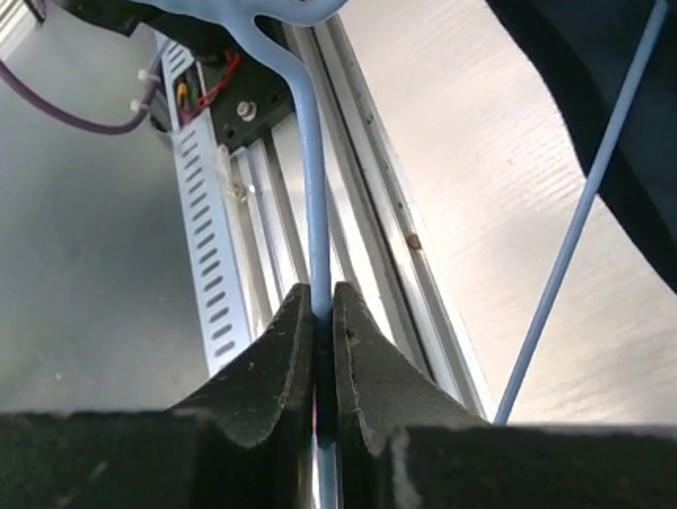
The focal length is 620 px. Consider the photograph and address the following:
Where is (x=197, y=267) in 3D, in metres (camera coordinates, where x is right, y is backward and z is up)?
(-0.093, -0.408, -0.008)

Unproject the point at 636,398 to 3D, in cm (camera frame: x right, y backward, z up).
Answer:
(11.1, -23.0, -5.3)

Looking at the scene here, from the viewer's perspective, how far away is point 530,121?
0.281m

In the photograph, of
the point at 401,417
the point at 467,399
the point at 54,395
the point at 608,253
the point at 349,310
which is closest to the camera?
the point at 401,417

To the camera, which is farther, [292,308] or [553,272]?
[553,272]

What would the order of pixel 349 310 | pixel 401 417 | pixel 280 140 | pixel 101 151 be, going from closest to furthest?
pixel 401 417 → pixel 349 310 → pixel 280 140 → pixel 101 151

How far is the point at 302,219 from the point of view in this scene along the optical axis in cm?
36.0

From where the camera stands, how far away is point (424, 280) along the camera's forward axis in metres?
0.301

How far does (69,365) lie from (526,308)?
1.202 ft

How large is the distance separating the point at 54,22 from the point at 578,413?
0.676m

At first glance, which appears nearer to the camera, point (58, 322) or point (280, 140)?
point (280, 140)

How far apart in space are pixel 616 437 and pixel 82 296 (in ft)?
1.669

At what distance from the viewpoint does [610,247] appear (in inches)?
9.73

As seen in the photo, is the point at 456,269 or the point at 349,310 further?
the point at 456,269

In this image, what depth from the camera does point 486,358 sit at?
0.271 meters

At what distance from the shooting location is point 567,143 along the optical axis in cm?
26.7

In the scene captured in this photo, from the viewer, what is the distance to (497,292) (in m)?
0.275

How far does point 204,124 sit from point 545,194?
0.858 ft

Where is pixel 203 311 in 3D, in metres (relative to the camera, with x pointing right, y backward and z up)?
(-0.085, -0.394, -0.036)

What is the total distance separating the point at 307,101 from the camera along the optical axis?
0.386ft

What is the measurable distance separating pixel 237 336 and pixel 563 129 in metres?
0.215

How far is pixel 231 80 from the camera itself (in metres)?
0.418

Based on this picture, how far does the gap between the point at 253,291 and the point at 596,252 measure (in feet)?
0.647
